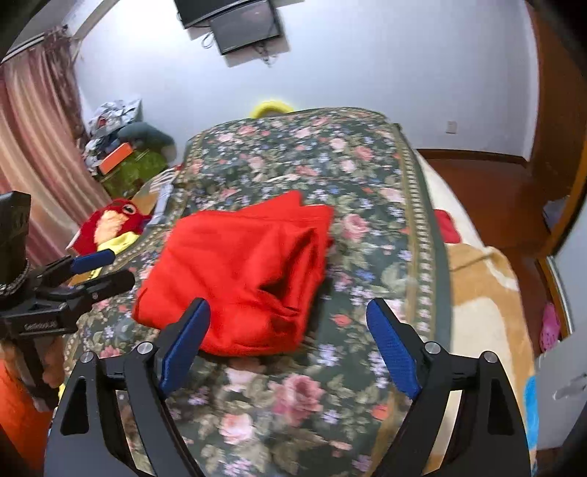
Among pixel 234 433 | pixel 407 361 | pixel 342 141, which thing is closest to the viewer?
pixel 407 361

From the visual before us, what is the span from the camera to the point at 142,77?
1070 mm

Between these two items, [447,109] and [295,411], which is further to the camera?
[447,109]

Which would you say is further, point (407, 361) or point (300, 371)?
point (300, 371)

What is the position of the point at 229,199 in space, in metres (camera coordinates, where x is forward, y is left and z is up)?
(0.529, 0.138, 0.109)

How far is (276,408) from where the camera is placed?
6.56 inches

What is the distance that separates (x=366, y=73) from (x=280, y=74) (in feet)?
1.723

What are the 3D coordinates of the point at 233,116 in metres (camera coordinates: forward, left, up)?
(1.343, 0.367, 0.875)

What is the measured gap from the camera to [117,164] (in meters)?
1.162

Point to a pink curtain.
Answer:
[33,143]

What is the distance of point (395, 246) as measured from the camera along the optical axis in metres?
0.303

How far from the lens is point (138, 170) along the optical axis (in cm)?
130.7

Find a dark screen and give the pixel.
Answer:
[239,22]

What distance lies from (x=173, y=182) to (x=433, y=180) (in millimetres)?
739

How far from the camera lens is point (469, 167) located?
1131mm

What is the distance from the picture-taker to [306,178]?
1.409 feet

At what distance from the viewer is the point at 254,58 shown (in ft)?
3.334

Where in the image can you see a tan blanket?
(488, 293)

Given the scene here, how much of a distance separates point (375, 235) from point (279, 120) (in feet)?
1.956

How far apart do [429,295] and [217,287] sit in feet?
0.843
